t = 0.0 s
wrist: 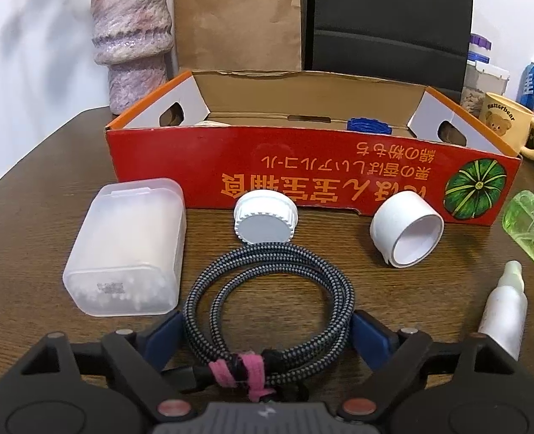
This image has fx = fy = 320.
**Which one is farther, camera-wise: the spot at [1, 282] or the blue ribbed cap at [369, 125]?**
the blue ribbed cap at [369, 125]

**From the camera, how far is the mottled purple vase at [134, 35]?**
38.0 centimeters

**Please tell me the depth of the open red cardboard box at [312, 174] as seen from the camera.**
21.7 centimeters

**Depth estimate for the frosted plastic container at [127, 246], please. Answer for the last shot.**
15.7 centimeters

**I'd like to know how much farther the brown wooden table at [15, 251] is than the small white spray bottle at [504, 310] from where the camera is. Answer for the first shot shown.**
7.4 centimeters

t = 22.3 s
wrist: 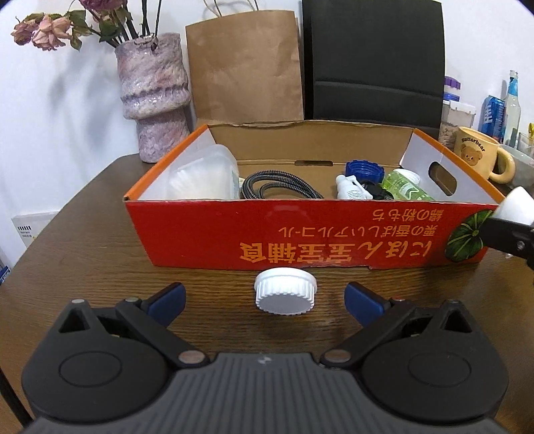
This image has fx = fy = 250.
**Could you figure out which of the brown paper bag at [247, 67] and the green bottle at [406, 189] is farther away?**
the brown paper bag

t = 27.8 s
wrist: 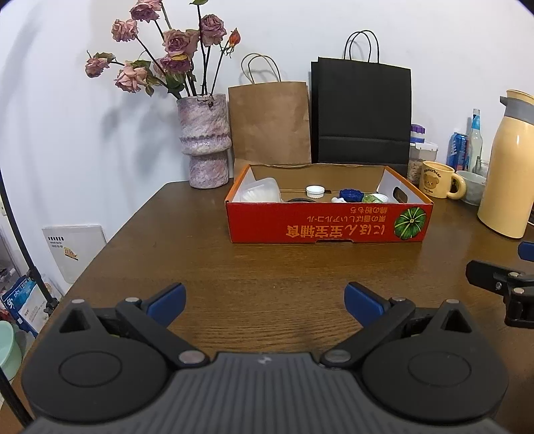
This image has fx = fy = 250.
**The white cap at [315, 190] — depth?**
53.4 centimeters

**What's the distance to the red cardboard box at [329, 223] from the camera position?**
35.7 centimeters

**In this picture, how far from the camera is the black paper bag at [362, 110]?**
52.9 centimeters

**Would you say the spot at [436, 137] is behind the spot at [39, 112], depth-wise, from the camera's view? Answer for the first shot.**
no

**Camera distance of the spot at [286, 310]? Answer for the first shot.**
16.8 centimeters

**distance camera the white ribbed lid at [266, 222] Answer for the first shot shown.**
18.9 centimeters

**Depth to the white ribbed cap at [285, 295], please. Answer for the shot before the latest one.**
14.1 centimeters

